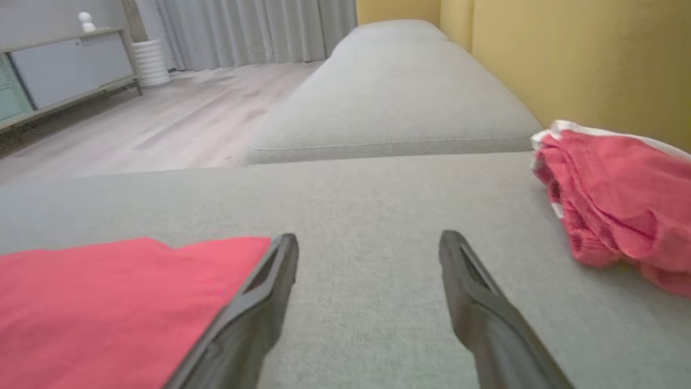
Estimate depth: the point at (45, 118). 8.4 feet
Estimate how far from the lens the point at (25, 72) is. 6.5 feet
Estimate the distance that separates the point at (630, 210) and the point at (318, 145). 1.6 feet
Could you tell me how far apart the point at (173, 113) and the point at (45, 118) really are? 3.5 feet
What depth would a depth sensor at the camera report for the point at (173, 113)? 7.5 feet
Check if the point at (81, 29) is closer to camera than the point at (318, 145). no
